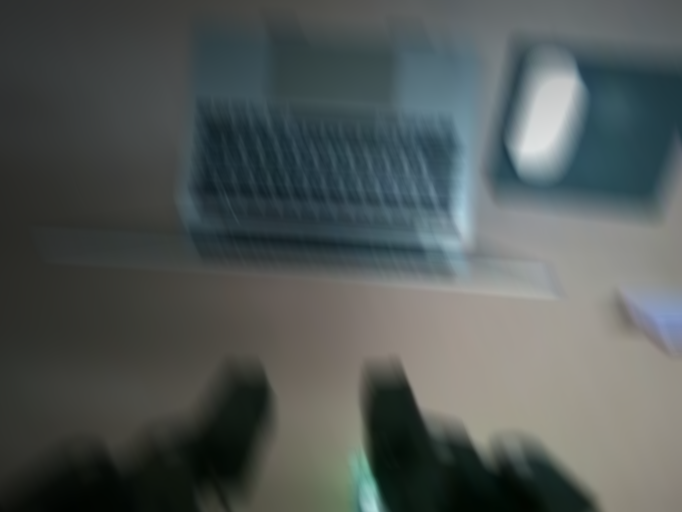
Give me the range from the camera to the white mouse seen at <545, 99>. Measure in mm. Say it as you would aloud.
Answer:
Four hundred fifty-two millimetres
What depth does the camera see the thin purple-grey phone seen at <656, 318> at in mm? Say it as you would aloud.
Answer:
Four hundred ninety-six millimetres
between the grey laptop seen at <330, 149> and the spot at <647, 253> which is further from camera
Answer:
The spot at <647, 253>
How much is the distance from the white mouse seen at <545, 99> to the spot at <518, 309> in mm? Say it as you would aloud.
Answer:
Two hundred sixty-four millimetres
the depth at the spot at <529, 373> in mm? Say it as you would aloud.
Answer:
Five hundred eighty millimetres
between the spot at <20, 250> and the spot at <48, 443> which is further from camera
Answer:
The spot at <48, 443>
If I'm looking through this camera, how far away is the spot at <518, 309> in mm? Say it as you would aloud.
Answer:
Five hundred fifty-two millimetres
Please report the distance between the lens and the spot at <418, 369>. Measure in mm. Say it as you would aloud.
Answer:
Five hundred eighty-eight millimetres
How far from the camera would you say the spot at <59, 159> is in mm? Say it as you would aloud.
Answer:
Five hundred twenty-two millimetres
